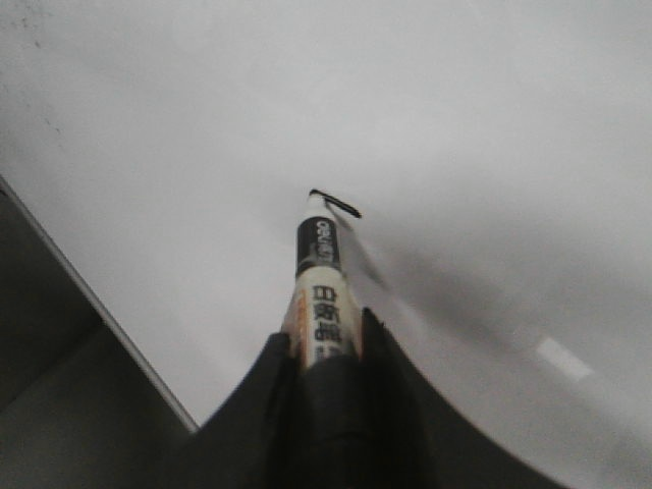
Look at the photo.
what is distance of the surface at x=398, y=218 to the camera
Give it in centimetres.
Roughly 17.1 centimeters from the viewpoint.
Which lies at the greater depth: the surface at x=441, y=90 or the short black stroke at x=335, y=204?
The short black stroke at x=335, y=204 is deeper.
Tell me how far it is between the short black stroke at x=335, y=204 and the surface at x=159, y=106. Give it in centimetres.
Looks like 12.5 centimeters.
